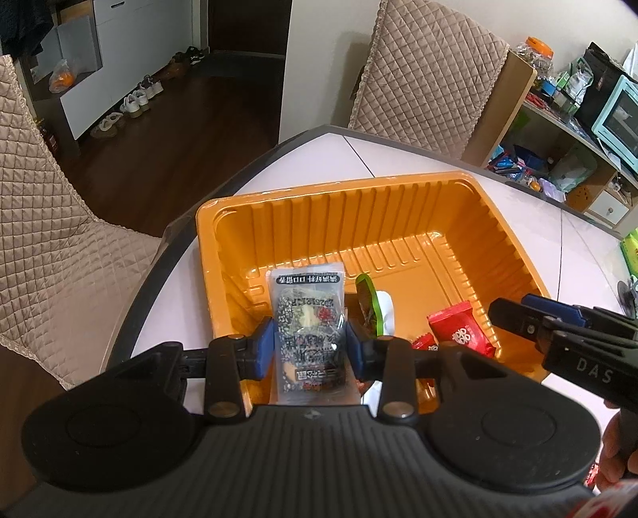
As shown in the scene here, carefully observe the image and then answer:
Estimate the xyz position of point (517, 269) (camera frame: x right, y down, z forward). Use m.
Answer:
(0.195, 0.016, 0.232)

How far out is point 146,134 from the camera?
4.947ft

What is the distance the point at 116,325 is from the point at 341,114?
1254 millimetres

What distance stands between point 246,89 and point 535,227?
6.823ft

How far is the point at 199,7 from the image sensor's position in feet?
6.09

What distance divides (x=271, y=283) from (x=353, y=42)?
115.0 cm

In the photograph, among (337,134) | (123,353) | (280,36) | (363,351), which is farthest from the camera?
(280,36)

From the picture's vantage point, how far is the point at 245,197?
220mm

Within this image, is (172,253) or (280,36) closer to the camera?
(172,253)

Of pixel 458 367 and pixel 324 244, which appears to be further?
pixel 324 244

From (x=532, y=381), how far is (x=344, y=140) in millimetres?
390

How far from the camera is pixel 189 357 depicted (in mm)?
91

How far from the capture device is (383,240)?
294 mm

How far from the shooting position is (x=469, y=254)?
0.28 m

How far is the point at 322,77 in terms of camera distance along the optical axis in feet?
3.59

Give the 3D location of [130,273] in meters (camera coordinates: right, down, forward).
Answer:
(-0.404, 0.048, 0.575)

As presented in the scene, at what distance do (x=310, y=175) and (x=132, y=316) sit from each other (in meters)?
0.24

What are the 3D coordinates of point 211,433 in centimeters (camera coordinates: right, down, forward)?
(-2.1, 3.8, 5.2)

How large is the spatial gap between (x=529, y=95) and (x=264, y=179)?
0.89 metres

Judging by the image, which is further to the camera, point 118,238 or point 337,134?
point 118,238

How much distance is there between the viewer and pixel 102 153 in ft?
4.54

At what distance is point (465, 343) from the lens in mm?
218

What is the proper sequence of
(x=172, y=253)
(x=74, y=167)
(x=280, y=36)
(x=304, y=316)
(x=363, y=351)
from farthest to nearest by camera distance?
(x=280, y=36) > (x=74, y=167) > (x=172, y=253) > (x=304, y=316) > (x=363, y=351)
